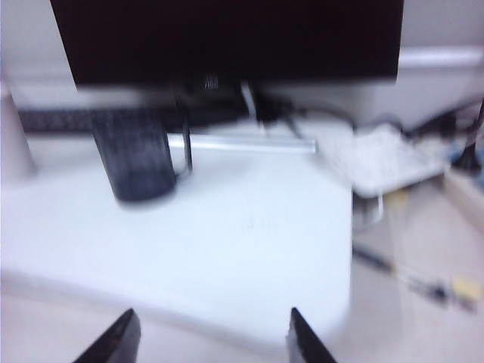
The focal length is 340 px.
Along the gripper's pointing direction, the black cup lies ahead of the fingertips by 0.264 m.
Compared with the fingertips, the black cup sits off to the side by 0.116 m to the left.
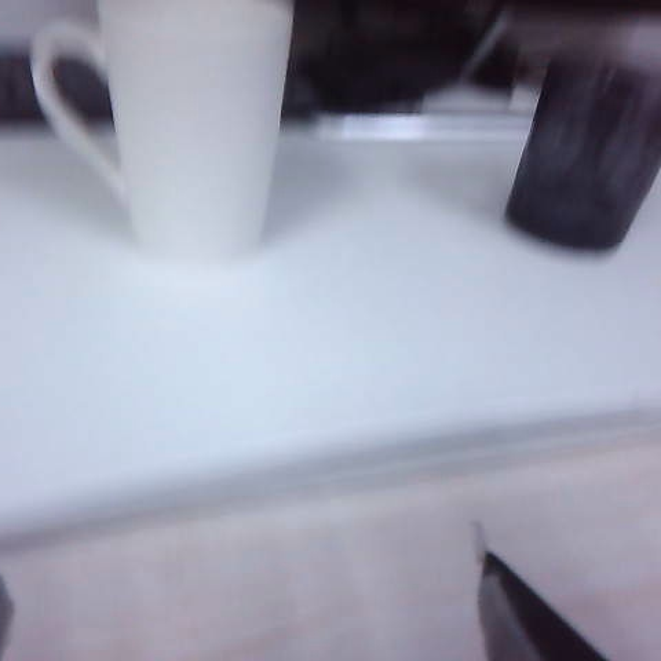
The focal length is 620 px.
Along the gripper's pointing direction, the white cup at (193, 68) lies ahead of the fingertips by 0.209 m.
Compared with the fingertips, the black cup at (609, 120) sits off to the side by 0.168 m to the right.
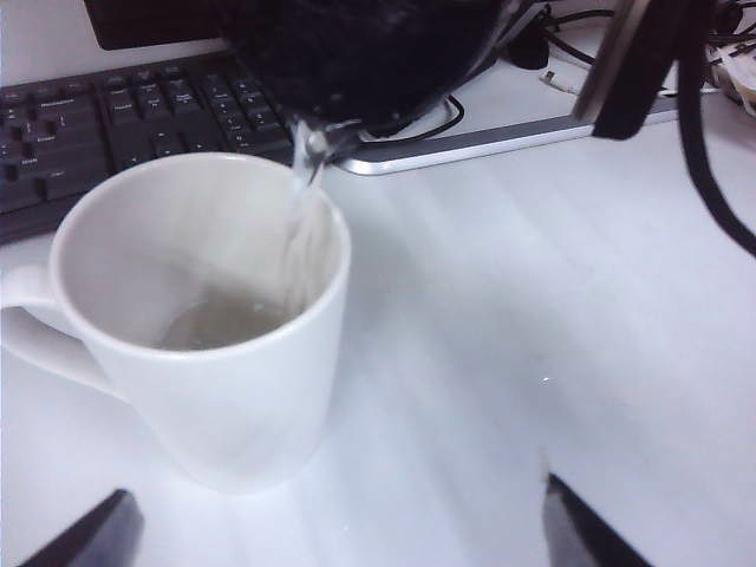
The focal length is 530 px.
Along the gripper's pointing direction, the white cup lies ahead of the fingertips by 0.115 m.
Compared with the fingertips, the black keyboard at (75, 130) sits off to the side by 0.181 m to the left.
